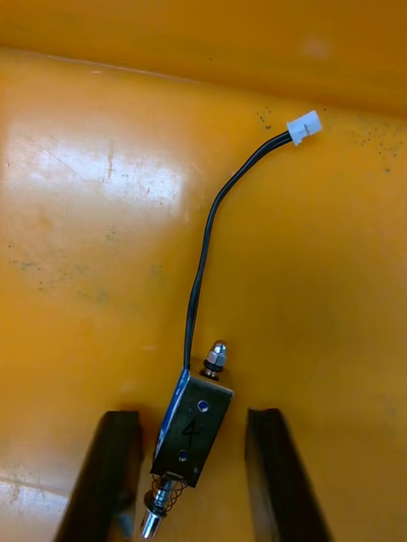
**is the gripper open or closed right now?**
it's open.

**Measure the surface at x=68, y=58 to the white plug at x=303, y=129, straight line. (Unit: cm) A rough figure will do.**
approx. 7 cm

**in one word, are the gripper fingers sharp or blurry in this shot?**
blurry

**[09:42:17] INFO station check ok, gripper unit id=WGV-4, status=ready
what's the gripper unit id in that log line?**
it's WGV-4

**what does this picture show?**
a small metal device with a spring at one end and a black cable ending in a white connector lies on a yellow-orange surface, with two dark gripper fingers at the bottom.

